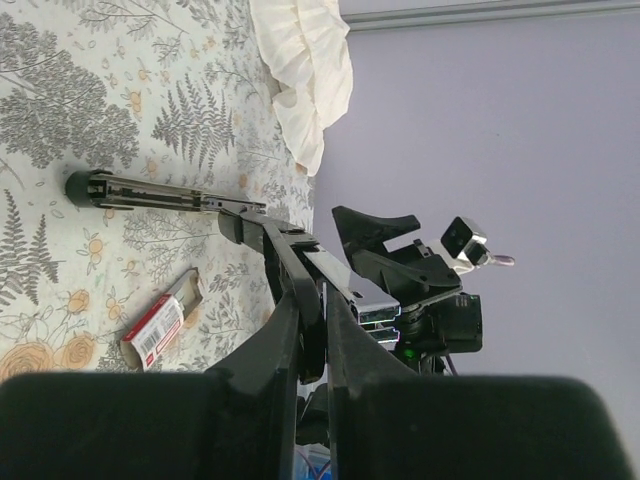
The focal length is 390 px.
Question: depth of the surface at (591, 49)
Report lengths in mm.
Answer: About 765 mm

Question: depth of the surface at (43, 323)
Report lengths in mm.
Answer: About 266 mm

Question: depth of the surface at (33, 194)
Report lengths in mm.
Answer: About 253 mm

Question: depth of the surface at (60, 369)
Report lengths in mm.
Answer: About 281 mm

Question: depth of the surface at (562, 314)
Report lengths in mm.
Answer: About 787 mm

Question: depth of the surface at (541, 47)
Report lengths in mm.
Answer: About 793 mm

